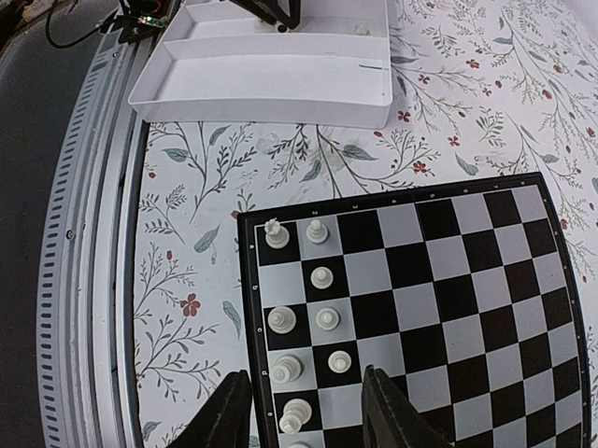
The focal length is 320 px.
depth reading for the spot at pixel (498,316) (m): 0.204
depth of the spot at pixel (288,174) (m): 0.277
straight-line distance the spot at pixel (498,316) to the spot at pixel (91,325) (m): 0.352
the spot at pixel (265,361) distance to camera (m): 0.212
the spot at pixel (72,290) / the spot at pixel (288,174) distance (m): 0.244
the spot at pixel (72,290) depth value (m): 0.257
true distance the spot at pixel (265,361) to the spot at pixel (220,174) (m): 0.168
